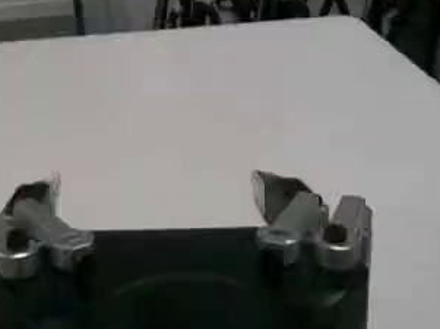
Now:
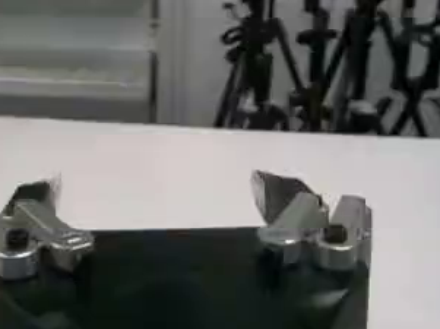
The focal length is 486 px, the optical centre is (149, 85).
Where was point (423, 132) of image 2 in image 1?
[345, 10]
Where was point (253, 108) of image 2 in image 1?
[181, 8]
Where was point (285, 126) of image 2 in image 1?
[215, 20]
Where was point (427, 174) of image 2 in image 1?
[306, 50]
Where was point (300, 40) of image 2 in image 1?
out of view
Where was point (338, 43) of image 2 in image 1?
out of view
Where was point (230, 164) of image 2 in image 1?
[131, 64]
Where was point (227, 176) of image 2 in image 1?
[126, 75]
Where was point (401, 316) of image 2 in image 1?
[246, 169]
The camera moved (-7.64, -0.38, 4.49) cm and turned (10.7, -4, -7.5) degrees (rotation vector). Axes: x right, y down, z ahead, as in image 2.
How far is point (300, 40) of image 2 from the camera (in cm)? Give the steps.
Same point in image 1: out of view, so can't triangulate
Depth ≈ 116.9 cm
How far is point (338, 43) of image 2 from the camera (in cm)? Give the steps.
Same point in image 1: out of view, so can't triangulate
Depth ≈ 122.3 cm
